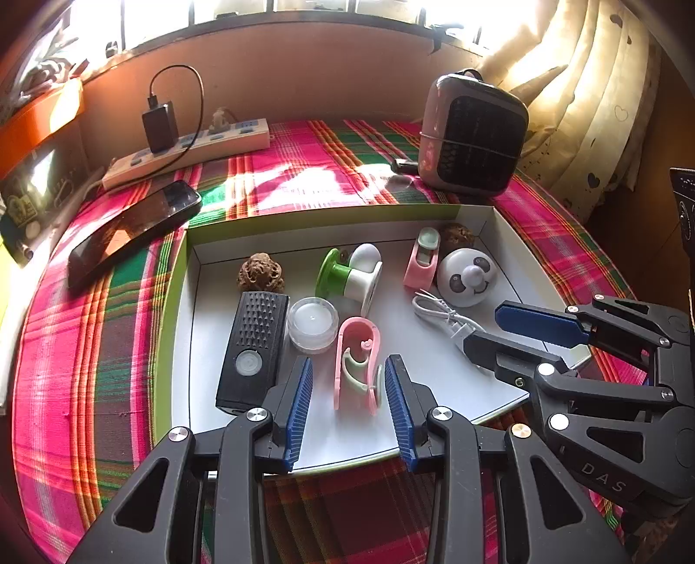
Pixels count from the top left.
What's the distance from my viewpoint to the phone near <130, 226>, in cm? Depth: 18.6 cm.
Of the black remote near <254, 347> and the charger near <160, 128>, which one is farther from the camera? The charger.
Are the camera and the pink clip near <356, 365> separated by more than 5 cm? Yes.
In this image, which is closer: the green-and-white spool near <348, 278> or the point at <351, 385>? Looks like the point at <351, 385>.
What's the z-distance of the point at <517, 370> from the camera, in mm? Estimated at 94 mm.
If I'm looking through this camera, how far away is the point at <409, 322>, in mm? About 163 mm from the camera.
